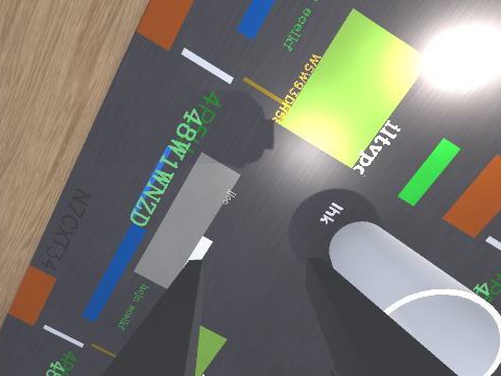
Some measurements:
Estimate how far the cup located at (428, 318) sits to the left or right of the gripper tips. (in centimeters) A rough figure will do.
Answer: right by 12 centimeters
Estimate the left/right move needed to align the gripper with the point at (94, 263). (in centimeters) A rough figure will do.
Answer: left by 13 centimeters
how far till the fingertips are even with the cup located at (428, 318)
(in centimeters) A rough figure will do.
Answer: ~6 centimeters
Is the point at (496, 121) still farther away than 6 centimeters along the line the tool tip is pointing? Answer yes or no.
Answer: yes
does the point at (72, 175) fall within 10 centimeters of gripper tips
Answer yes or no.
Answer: no
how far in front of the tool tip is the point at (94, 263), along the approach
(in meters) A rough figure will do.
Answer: ~0.13 meters
